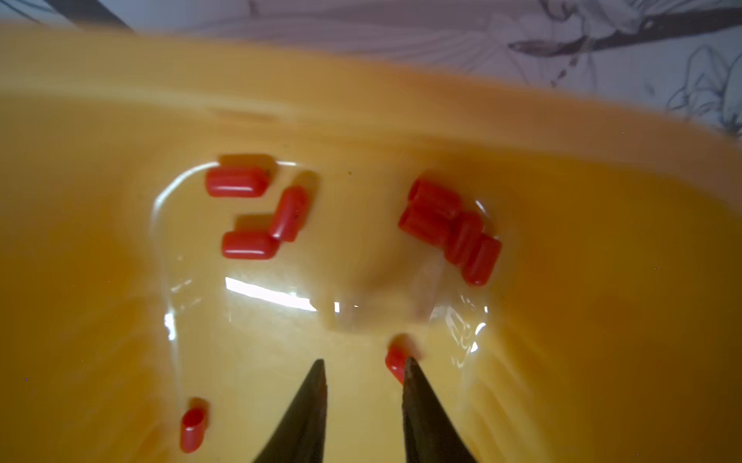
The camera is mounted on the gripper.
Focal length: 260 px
Operator: What's the fingertip-to-target distance if the target is the yellow tray at pixel [114, 372]?
Robot: 0.087 m.
